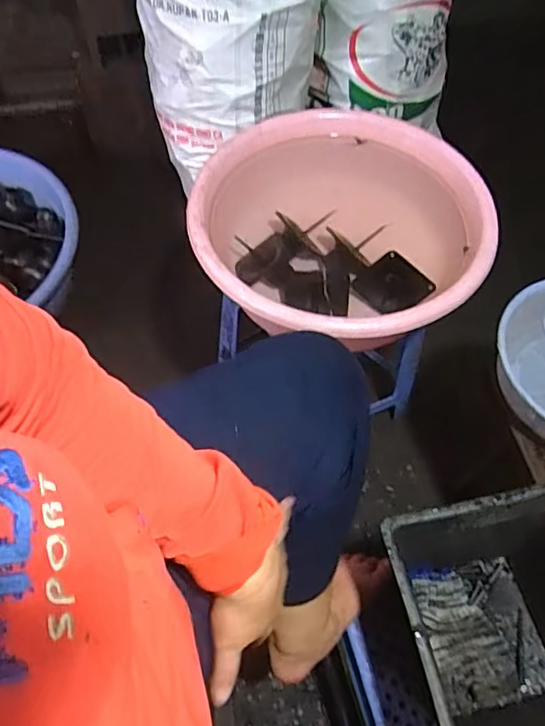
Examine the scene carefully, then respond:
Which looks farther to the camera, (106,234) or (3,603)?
(106,234)

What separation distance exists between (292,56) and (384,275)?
69.9 centimetres

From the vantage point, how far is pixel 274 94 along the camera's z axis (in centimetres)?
130.8

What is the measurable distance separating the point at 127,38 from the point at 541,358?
1273 mm

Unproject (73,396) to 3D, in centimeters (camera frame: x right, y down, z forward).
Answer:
(-12.1, 2.1, 34.6)

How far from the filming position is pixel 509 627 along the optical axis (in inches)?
30.01

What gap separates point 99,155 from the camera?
5.454ft

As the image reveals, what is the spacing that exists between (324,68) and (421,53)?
0.242 m

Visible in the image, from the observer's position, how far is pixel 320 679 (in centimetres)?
98.4

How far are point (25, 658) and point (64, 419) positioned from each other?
0.544 feet

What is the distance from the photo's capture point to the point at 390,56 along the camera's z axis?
1.400 metres

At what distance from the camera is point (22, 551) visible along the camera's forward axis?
0.197 m

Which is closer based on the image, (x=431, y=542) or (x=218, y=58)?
(x=431, y=542)

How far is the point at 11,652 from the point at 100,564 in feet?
0.169

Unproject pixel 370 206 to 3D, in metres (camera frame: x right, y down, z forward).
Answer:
(0.173, -0.275, 1.001)

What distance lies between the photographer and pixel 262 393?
1.673ft

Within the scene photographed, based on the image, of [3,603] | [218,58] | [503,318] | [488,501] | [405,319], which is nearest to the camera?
[3,603]

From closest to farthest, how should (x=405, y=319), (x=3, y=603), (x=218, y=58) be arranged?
(x=3, y=603), (x=405, y=319), (x=218, y=58)

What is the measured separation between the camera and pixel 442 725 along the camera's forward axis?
1.835 feet

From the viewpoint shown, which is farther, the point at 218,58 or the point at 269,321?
the point at 218,58

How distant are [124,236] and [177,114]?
0.375 metres

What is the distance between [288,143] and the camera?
0.926 meters

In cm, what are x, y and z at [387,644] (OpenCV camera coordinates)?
(15.1, 36.9, 74.5)
